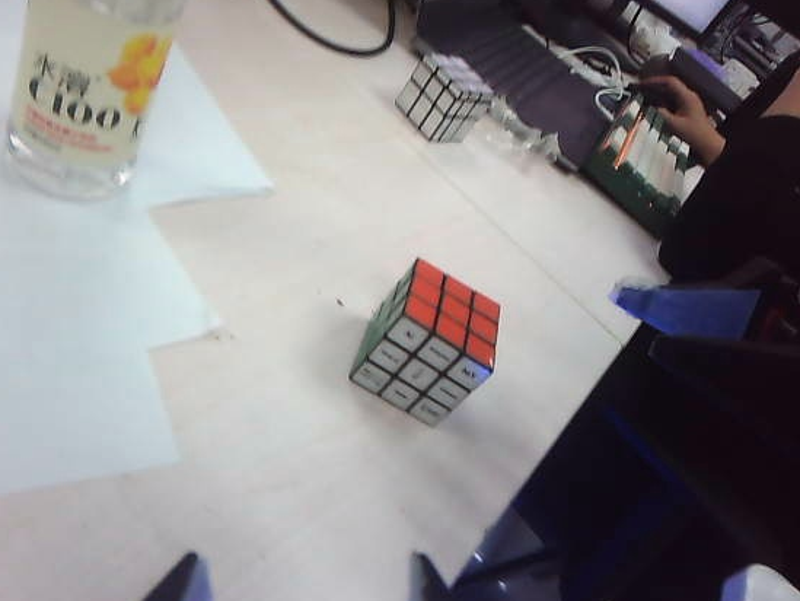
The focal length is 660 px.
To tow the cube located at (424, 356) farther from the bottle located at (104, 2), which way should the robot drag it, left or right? Right
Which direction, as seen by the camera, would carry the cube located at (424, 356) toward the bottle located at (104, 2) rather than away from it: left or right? Left
